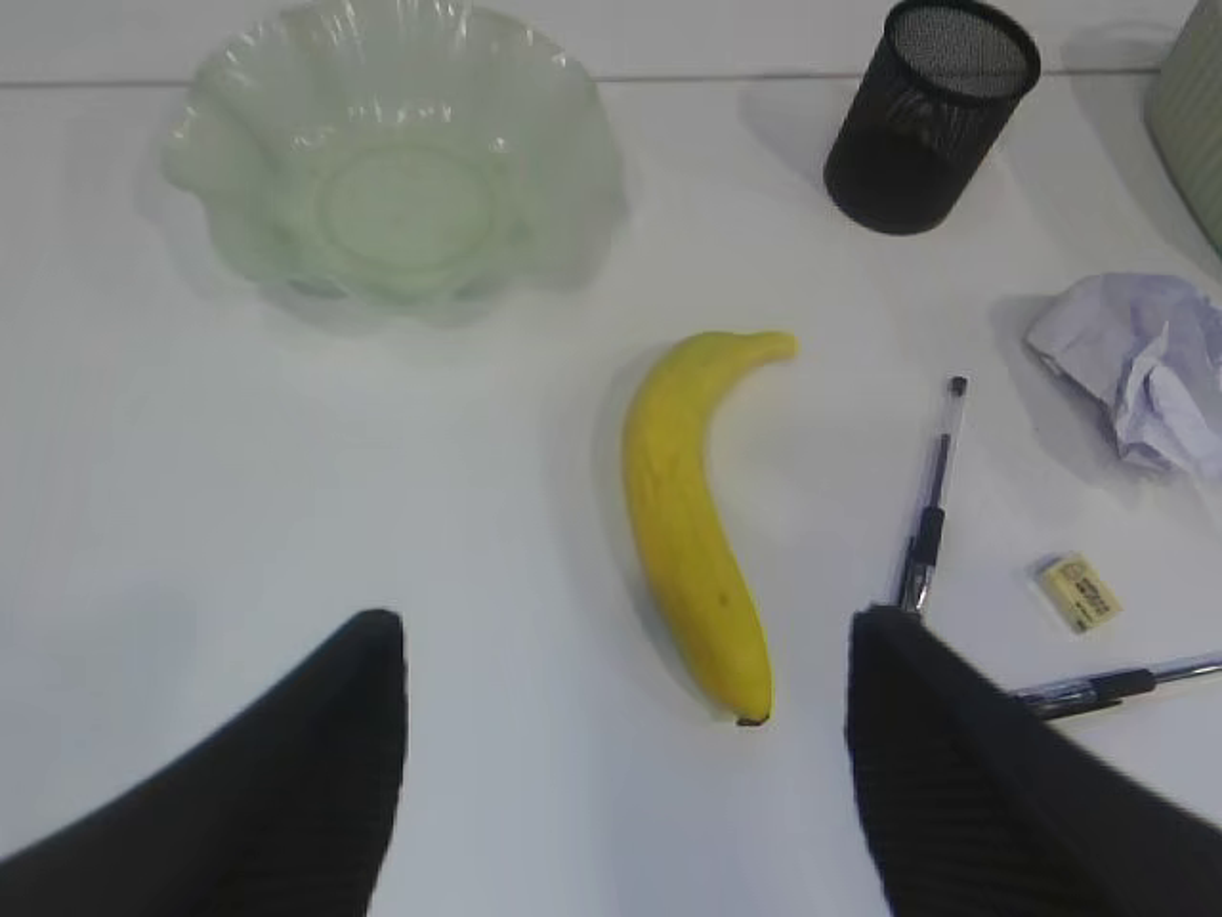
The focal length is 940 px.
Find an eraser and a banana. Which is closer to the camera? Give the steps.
Eraser: at (1083, 600), depth ≈ 43.9 cm
Banana: at (694, 574), depth ≈ 39.5 cm
Comparison: 39.5 < 43.9
Closer: banana
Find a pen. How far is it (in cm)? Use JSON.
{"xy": [923, 545], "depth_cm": 44.6}
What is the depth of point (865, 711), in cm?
11.1
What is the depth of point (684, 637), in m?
0.398
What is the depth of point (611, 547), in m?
0.433
